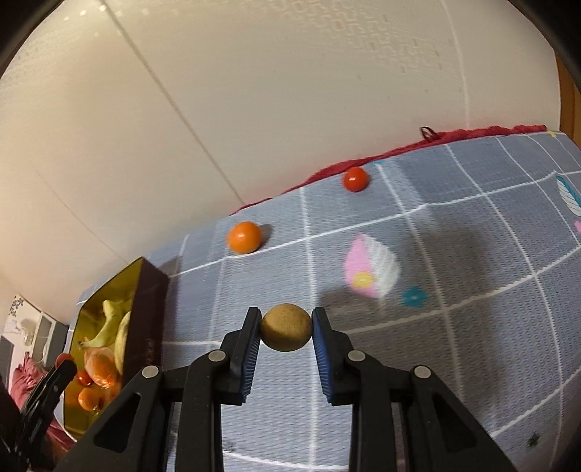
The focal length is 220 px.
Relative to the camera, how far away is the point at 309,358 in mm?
158

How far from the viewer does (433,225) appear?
175 millimetres

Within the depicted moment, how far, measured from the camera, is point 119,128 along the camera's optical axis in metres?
0.231

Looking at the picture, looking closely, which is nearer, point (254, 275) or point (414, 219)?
point (414, 219)

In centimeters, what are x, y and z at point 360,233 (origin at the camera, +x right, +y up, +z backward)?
(7.3, 1.9, -20.8)

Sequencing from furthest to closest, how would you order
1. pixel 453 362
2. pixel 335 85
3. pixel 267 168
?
pixel 267 168 → pixel 335 85 → pixel 453 362

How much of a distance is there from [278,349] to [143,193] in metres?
0.371

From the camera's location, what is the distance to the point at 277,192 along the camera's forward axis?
34.5cm

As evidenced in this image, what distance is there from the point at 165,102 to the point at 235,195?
18.9cm

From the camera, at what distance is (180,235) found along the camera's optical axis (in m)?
0.416

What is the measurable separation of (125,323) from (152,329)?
0.064m

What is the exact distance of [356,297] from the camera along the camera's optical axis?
173mm

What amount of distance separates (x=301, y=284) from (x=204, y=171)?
0.233 m

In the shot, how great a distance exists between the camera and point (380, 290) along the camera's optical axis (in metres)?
0.167

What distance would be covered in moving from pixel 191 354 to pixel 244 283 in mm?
98

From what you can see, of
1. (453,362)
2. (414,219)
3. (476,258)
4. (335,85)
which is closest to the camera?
(453,362)

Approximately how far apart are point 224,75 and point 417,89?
0.820 ft

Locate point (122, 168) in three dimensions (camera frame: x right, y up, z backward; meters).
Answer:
(-0.278, 0.145, -0.286)

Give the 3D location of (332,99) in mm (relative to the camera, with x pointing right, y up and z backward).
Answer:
(59, 193, -227)

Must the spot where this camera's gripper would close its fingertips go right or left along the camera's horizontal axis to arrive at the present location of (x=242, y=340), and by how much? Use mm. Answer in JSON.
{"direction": "left", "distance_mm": 20}

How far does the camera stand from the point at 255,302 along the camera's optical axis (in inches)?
8.34

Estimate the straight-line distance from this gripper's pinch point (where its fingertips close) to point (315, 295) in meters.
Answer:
0.066

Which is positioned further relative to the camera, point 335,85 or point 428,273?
point 335,85

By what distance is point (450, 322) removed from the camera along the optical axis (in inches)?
4.88

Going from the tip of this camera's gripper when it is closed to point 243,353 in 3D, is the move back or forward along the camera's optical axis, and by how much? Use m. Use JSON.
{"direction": "back", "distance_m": 0.048}

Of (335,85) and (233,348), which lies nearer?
(233,348)

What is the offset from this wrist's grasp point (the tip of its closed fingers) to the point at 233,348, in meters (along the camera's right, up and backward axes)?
(-0.023, -0.003, 0.043)
